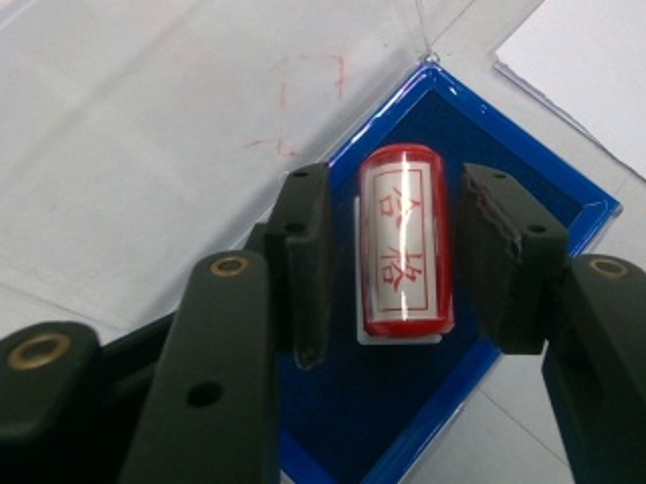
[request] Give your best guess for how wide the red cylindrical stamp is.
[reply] about 0.022 m
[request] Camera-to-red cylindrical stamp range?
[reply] about 0.103 m
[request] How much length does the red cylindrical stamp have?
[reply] about 0.046 m
